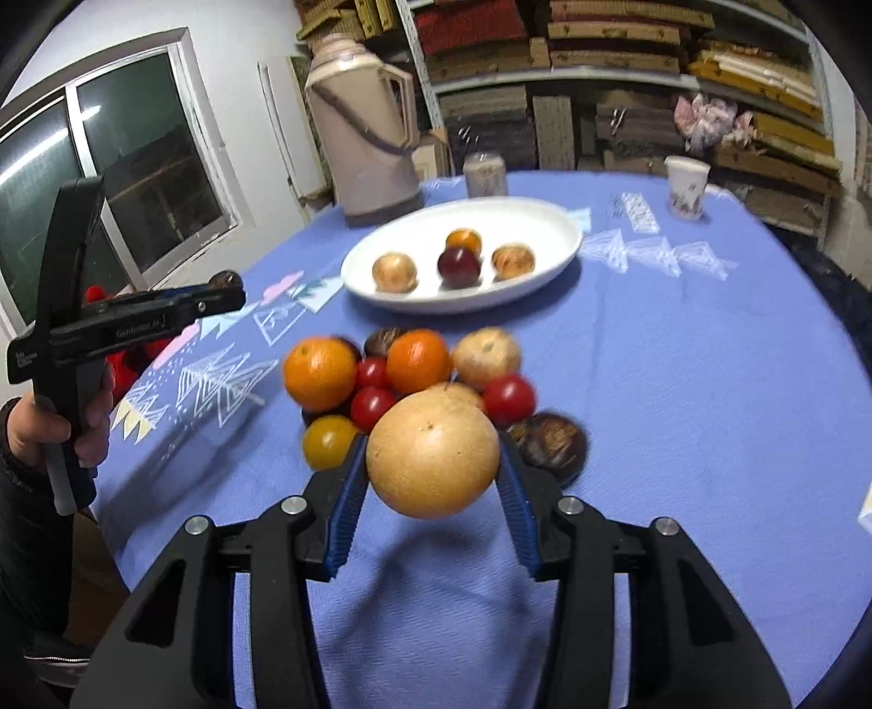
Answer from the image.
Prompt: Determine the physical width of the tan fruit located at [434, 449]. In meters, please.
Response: About 0.043 meters.

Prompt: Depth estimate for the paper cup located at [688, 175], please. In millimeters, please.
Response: About 307 millimeters.

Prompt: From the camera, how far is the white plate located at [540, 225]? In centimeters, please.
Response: About 36.0 centimeters.

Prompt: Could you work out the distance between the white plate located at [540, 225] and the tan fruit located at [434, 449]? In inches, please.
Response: About 13.7 inches.

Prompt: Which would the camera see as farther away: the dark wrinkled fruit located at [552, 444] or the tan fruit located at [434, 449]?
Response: The dark wrinkled fruit.

